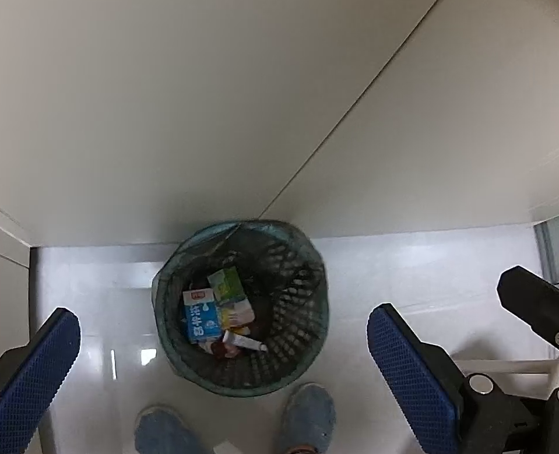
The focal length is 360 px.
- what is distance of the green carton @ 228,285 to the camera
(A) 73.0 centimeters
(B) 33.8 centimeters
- (A) 73.0 centimeters
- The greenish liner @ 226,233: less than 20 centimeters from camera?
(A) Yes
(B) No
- (B) No
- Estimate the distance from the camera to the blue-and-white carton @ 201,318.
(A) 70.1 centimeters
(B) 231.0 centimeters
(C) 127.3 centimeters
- (A) 70.1 centimeters
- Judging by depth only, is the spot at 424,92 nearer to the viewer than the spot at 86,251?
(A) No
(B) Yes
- (B) Yes
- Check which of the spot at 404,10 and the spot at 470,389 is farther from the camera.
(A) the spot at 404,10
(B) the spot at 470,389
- (A) the spot at 404,10
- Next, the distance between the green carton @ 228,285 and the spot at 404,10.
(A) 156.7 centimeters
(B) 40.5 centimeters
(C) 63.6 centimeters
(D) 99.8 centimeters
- (C) 63.6 centimeters
